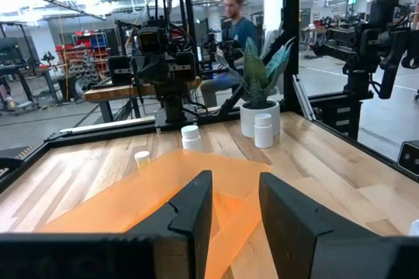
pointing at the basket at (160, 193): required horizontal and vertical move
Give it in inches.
4.3 in left, then 7.0 in down

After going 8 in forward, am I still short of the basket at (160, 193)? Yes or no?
yes

